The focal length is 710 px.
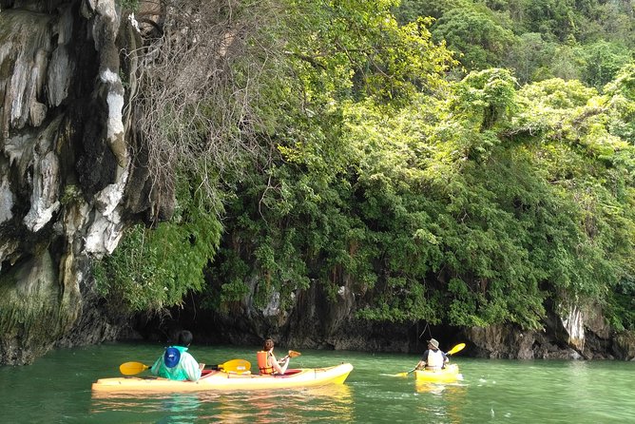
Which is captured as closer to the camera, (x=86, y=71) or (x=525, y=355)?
(x=86, y=71)

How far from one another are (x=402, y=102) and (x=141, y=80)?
13.8 ft

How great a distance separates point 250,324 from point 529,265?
7622 millimetres

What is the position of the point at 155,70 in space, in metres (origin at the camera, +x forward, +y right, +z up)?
(8.76, -1.99, 1.73)

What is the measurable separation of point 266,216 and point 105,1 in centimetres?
1029

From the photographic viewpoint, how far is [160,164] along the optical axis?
8844 mm

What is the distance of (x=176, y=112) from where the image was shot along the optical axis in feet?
27.7

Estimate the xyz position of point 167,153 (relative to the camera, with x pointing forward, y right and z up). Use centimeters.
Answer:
(924, -194, 76)

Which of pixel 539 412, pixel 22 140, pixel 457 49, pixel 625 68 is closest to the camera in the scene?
pixel 22 140

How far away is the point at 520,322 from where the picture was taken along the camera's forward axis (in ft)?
61.0

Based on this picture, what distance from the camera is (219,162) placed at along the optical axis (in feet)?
30.9

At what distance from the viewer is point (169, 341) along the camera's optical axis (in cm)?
1967

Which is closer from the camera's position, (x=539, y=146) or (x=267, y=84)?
(x=267, y=84)

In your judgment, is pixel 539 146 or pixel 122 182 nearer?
pixel 122 182

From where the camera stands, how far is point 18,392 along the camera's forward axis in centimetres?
923

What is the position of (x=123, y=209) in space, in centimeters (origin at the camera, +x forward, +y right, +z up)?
(952, -260, 3)

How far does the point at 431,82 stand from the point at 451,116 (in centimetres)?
959

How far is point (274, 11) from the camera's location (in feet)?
29.3

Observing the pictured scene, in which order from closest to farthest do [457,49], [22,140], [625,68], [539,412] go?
[22,140] < [539,412] < [625,68] < [457,49]

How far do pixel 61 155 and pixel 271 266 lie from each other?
30.8 feet

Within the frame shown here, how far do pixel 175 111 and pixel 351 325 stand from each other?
12.0 meters

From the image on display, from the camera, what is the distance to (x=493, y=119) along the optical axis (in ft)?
64.0

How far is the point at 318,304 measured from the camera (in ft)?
61.8
